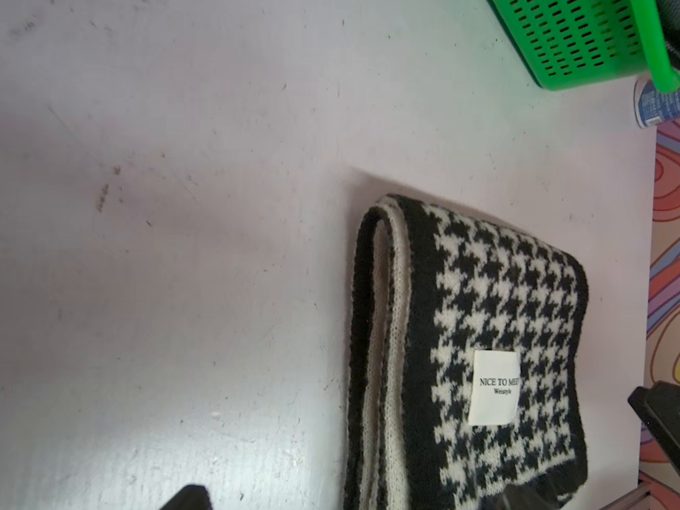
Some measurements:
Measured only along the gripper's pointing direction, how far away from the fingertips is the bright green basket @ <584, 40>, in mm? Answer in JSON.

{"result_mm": 266}

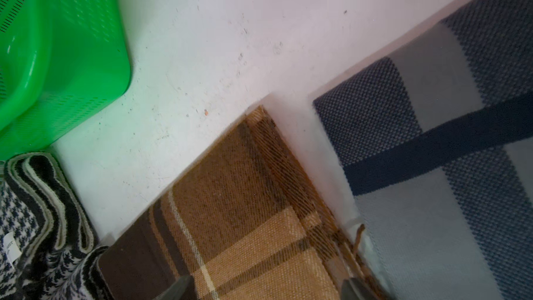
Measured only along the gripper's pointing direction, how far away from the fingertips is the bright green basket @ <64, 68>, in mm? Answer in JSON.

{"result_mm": 143}

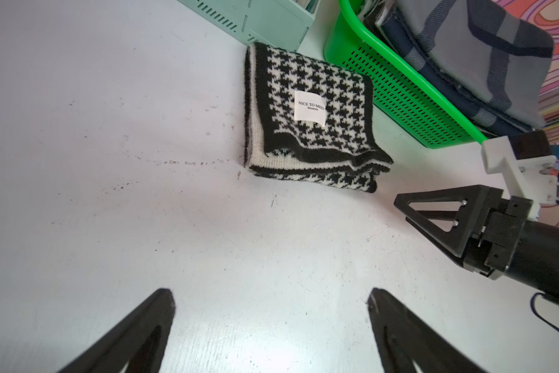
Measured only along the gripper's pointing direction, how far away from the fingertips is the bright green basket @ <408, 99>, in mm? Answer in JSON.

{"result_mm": 312}

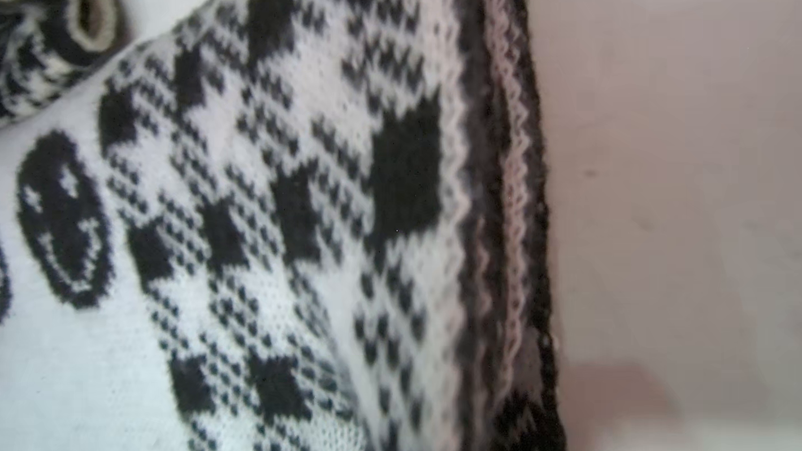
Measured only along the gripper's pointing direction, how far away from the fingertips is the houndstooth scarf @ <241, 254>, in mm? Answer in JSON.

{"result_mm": 20}

